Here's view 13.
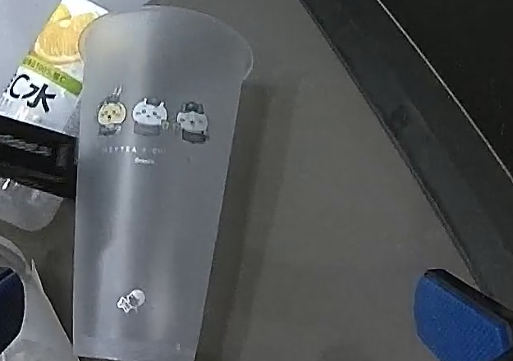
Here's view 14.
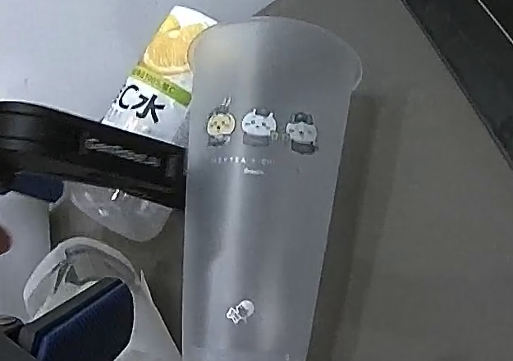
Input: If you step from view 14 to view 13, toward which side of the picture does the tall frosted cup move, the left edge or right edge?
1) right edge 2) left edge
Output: 2)
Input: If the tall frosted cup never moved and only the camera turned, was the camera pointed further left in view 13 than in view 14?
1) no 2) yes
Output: 1)
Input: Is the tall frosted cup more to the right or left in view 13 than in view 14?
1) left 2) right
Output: 1)
